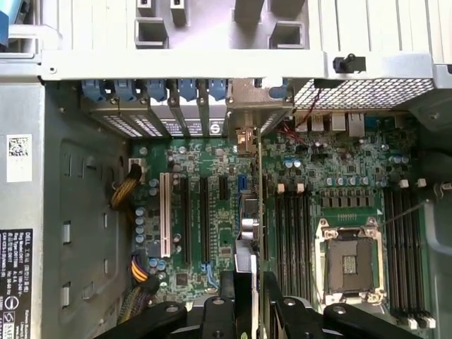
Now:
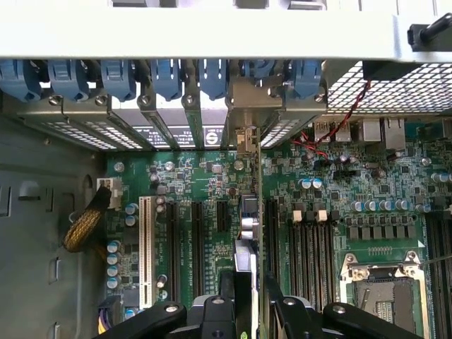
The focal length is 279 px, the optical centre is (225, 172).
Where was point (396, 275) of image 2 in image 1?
[359, 235]
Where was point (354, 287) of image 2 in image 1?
[326, 245]
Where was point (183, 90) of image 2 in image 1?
[198, 94]
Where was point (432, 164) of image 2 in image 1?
[390, 149]
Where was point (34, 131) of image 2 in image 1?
[93, 121]
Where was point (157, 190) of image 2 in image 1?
[173, 168]
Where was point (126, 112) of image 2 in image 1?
[159, 109]
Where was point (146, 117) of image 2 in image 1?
[172, 112]
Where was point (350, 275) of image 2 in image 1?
[323, 235]
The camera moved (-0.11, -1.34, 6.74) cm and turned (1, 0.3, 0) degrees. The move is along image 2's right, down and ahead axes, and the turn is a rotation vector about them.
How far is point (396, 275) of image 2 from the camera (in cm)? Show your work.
In image 1: (359, 235)
Lens distortion: small
With the camera's turn undone = (359, 235) rotated by (-1, -0.3, 0) degrees = (358, 240)
Parallax in x = 358 − 396 = -38 px
Pixels from centre = 358 − 225 = 133 px
Depth = (focal length × move right − pixels from centre × move ahead) ÷ parallax = (279 × (-0.11) − 133 × 6.74) ÷ (-38) = (-30.69 − 896.42) ÷ (-38) = -927.11 ÷ (-38) = 24.4 cm
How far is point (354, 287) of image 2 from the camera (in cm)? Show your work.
In image 1: (326, 245)
Lens distortion: small
With the camera's turn undone = (326, 245) rotated by (-1, -0.3, 0) degrees = (325, 250)
Parallax in y = 250 − 287 = -37 px
Pixels from centre = 250 − 172 = 78 px
Depth = (focal length × move down − pixels from centre × move ahead) ÷ parallax = (279 × (-1.34) − 78 × 6.74) ÷ (-37) = (-373.86 − 525.72) ÷ (-37) = -899.58 ÷ (-37) = 24.3 cm
